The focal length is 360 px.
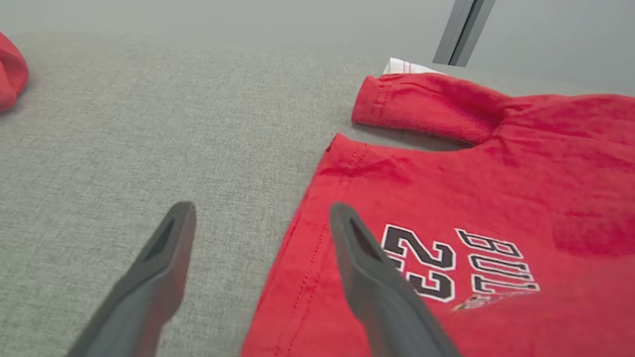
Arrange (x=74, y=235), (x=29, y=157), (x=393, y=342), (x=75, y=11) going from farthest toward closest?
(x=75, y=11)
(x=29, y=157)
(x=74, y=235)
(x=393, y=342)

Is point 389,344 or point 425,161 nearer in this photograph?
point 389,344

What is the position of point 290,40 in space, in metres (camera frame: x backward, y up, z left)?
(-0.654, 0.254, 0.050)

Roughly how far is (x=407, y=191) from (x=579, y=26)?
0.651 m

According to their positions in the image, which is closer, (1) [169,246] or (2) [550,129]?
(1) [169,246]

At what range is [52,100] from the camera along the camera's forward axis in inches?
9.15

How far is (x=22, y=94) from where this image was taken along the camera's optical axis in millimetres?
234

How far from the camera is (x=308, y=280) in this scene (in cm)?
14.9

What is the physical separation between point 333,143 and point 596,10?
26.07 inches

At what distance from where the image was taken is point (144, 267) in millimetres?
76

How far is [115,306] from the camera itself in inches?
2.60

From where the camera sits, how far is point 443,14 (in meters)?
0.630

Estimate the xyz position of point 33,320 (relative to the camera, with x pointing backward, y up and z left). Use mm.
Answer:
(-123, -56, 112)

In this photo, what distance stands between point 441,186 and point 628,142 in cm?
9.8

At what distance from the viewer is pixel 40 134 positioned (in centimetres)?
20.2

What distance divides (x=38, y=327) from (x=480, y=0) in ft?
2.382

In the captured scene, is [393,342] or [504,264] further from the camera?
[504,264]

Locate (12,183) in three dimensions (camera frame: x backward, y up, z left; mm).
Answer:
(-169, -2, 164)

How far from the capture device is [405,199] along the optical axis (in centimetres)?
19.1

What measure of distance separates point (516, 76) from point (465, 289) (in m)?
0.278

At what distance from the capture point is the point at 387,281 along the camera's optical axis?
76mm

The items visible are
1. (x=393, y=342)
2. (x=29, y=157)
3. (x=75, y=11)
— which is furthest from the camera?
(x=75, y=11)

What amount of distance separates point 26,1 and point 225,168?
0.750 metres
